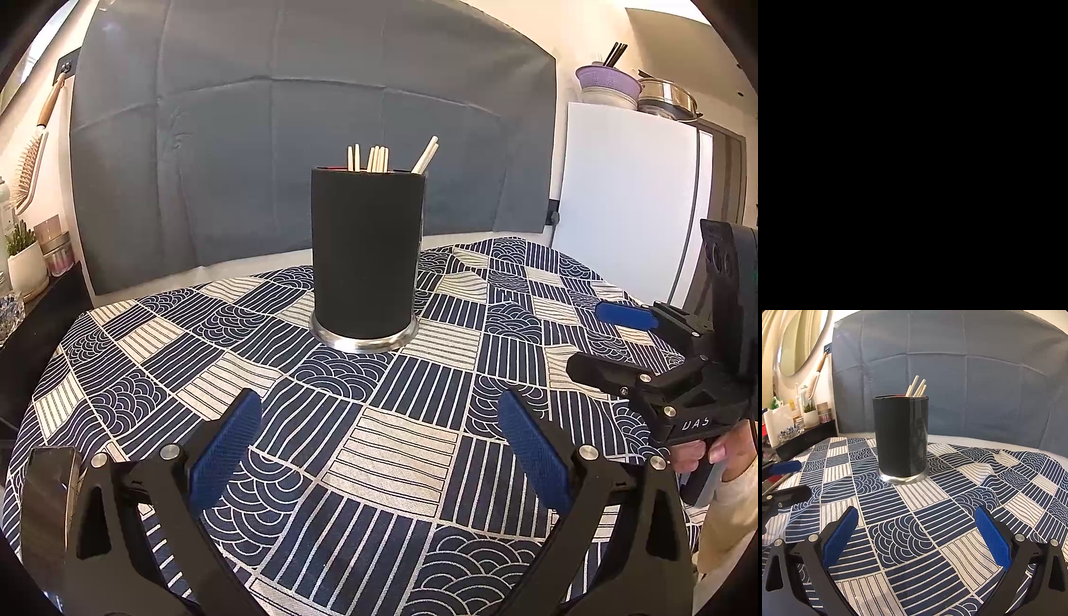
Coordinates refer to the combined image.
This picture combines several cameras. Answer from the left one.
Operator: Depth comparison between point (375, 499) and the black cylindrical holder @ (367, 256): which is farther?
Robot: black cylindrical holder @ (367, 256)
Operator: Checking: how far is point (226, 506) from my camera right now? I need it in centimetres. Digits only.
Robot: 12.7
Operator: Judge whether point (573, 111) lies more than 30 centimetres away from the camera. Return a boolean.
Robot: True
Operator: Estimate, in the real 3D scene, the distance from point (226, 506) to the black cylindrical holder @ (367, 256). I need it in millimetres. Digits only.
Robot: 211
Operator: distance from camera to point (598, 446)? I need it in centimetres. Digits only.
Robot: 16.5
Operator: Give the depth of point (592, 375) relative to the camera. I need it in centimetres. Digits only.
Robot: 12.5
